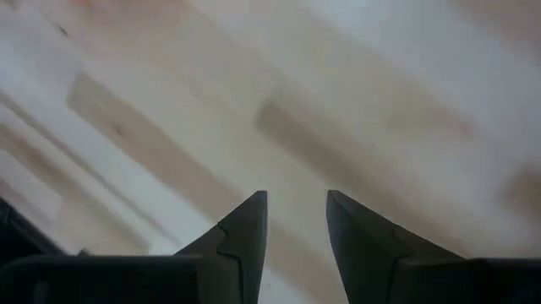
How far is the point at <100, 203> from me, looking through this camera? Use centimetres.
25.8cm
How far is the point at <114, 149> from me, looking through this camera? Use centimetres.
24.0cm
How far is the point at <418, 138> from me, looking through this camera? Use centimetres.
17.9cm
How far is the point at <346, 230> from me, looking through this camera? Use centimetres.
8.5cm
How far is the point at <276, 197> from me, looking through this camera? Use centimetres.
21.2cm
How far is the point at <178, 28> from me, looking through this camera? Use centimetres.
20.3cm
